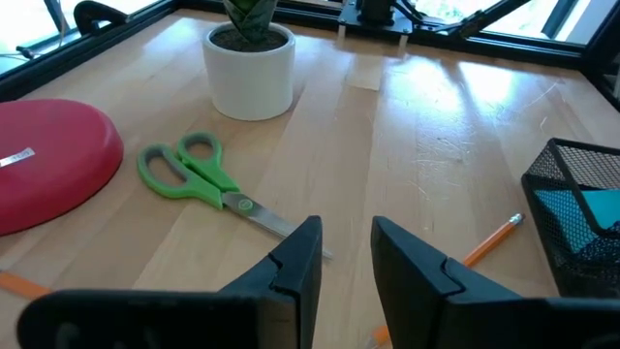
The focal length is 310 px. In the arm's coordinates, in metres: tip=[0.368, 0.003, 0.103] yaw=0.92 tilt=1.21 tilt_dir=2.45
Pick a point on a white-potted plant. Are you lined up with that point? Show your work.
White-potted plant: at (248, 44)
Spot straight below the gripper: below the picture
Gap right in the picture ≈ -0.075 m
Gap up in the picture ≈ 0.260 m
Picture right, in the arm's axes = (cos(yaw), sin(yaw)) = (cos(0.92), sin(0.92)) = (0.606, 0.796)
Picture up, in the arm's axes = (-sin(yaw), cos(yaw)) = (-0.796, 0.606)
Move = gap right · picture right + gap up · picture up = -0.075 · (0.606, 0.796) + 0.260 · (-0.796, 0.606) = (-0.252, 0.098) m
Target = tip + move = (0.368, 0.003) + (-0.252, 0.098) = (0.116, 0.101) m
Length of the move = √((-0.252)² + 0.098²) = 0.270 m
Lined up (within 0.02 m)? 0.270 ≥ 0.02, so no
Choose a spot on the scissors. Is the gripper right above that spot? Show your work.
Scissors: at (209, 185)
Spot straight below the gripper: below the picture
Gap right in the picture ≈ -0.086 m
Gap up in the picture ≈ 0.120 m
Picture right, in the arm's axes = (cos(yaw), sin(yaw)) = (cos(0.92), sin(0.92)) = (0.606, 0.796)
Picture up, in the arm's axes = (-sin(yaw), cos(yaw)) = (-0.796, 0.606)
Move = gap right · picture right + gap up · picture up = -0.086 · (0.606, 0.796) + 0.120 · (-0.796, 0.606) = (-0.148, 0.004) m
Target = tip + move = (0.368, 0.003) + (-0.148, 0.004) = (0.220, 0.007) m
Length of the move = √((-0.148)² + 0.004²) = 0.148 m
Lined up (within 0.02 m)? 0.148 ≥ 0.02, so no
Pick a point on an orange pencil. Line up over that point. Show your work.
Orange pencil: at (487, 245)
Spot straight below the gripper: below the picture
Gap right in the picture ≈ 0.138 m
Gap up in the picture ≈ 0.081 m
Picture right, in the arm's axes = (cos(yaw), sin(yaw)) = (cos(0.92), sin(0.92)) = (0.606, 0.796)
Picture up, in the arm's axes = (-sin(yaw), cos(yaw)) = (-0.796, 0.606)
Move = gap right · picture right + gap up · picture up = 0.138 · (0.606, 0.796) + 0.081 · (-0.796, 0.606) = (0.019, 0.159) m
Target = tip + move = (0.368, 0.003) + (0.019, 0.159) = (0.387, 0.162) m
Length of the move = √(0.019² + 0.159²) = 0.160 m
Lined up before moving (within 0.02 m)? 0.160 ≥ 0.02, so no
